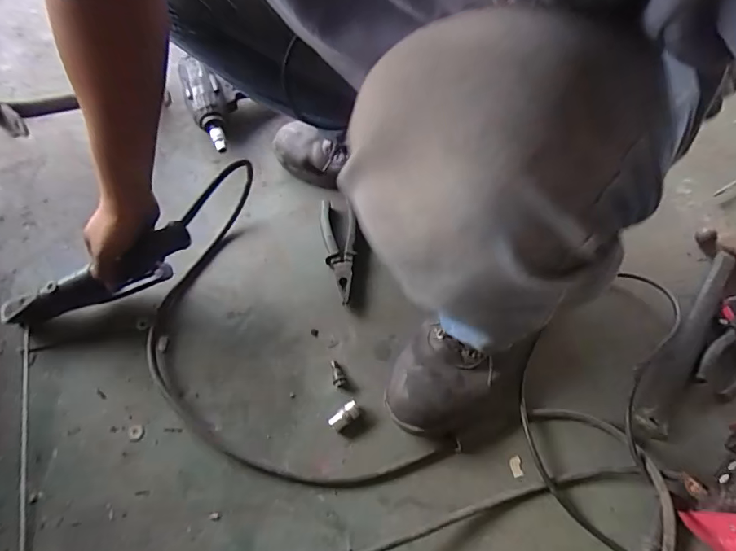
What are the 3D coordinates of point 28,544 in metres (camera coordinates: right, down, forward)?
(-0.359, 0.284, 0.482)

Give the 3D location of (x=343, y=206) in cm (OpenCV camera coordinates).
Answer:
(-3.7, -10.5, 69.0)

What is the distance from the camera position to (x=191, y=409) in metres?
0.557

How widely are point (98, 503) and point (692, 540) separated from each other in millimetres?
658

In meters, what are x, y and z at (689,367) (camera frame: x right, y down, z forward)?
(0.415, 0.118, 0.583)

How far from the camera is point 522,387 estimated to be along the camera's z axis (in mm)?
567

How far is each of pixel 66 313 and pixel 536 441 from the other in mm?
617

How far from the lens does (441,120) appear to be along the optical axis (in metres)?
0.170

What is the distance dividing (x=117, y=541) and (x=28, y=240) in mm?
441

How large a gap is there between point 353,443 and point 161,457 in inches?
8.82

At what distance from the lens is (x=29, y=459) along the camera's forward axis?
1.696ft

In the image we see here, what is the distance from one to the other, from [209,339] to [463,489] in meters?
0.368

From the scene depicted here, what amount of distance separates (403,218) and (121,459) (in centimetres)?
51.3

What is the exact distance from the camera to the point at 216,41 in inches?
19.38

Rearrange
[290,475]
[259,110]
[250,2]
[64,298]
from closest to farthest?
[250,2], [290,475], [64,298], [259,110]

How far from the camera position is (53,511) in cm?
50.1

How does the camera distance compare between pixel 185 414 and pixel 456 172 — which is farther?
pixel 185 414

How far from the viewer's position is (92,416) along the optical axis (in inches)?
21.59

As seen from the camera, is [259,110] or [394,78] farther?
[259,110]

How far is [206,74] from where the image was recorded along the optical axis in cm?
75.2

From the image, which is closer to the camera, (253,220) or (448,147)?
(448,147)

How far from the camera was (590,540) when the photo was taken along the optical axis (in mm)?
490

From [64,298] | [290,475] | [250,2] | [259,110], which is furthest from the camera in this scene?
[259,110]
